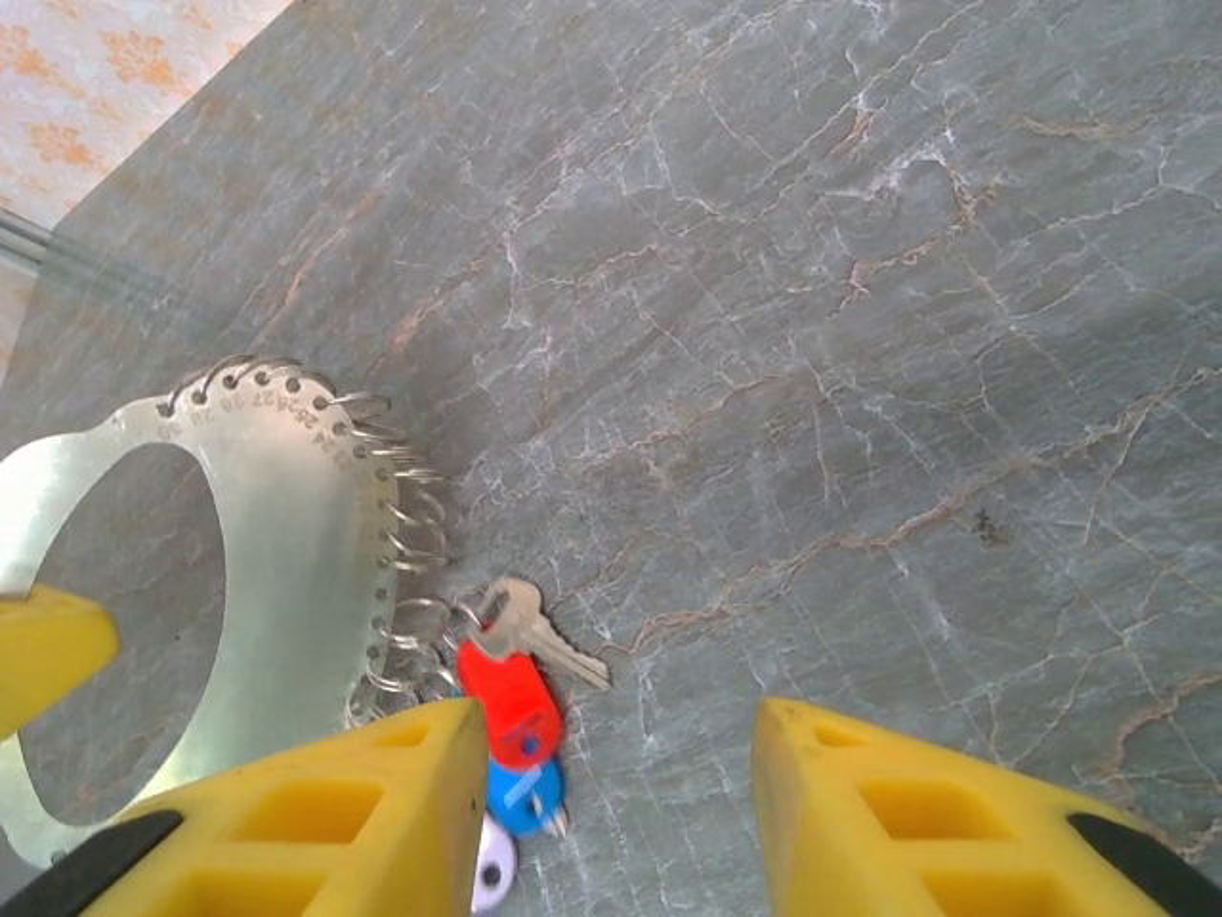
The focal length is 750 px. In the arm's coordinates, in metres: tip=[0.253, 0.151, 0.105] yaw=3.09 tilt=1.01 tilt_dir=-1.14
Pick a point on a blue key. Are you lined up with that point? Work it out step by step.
Blue key: pixel (524, 797)
Going straight down, the gripper lands at: (872, 746)
Error right in the picture ≈ -0.094 m
Error up in the picture ≈ -0.013 m
Picture right, in the arm's axes = (cos(yaw), sin(yaw)) = (cos(3.09), sin(3.09)) = (-0.999, 0.052)
Picture up, in the arm's axes = (-sin(yaw), cos(yaw)) = (-0.052, -0.999)
Move = error right × picture right + error up × picture up = -0.094 × (-0.999, 0.052) + (-0.013) × (-0.052, -0.999) = (0.095, 0.008) m
Target = tip + move = (0.253, 0.151) + (0.095, 0.008) = (0.348, 0.159) m
Distance to move = √(0.095² + 0.008²) = 0.095 m
Lined up (within 0.02 m)? 0.095 ≥ 0.02, so no
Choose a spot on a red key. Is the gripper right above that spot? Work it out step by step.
Red key: pixel (524, 721)
Going straight down, the gripper lands at: (872, 746)
Error right in the picture ≈ -0.092 m
Error up in the picture ≈ 0.007 m
Picture right, in the arm's axes = (cos(yaw), sin(yaw)) = (cos(3.09), sin(3.09)) = (-0.999, 0.052)
Picture up, in the arm's axes = (-sin(yaw), cos(yaw)) = (-0.052, -0.999)
Move = error right × picture right + error up × picture up = -0.092 × (-0.999, 0.052) + 0.007 × (-0.052, -0.999) = (0.092, -0.012) m
Target = tip + move = (0.253, 0.151) + (0.092, -0.012) = (0.345, 0.139) m
Distance to move = √(0.092² + (-0.012)²) = 0.093 m
Lined up (within 0.02 m)? 0.093 ≥ 0.02, so no
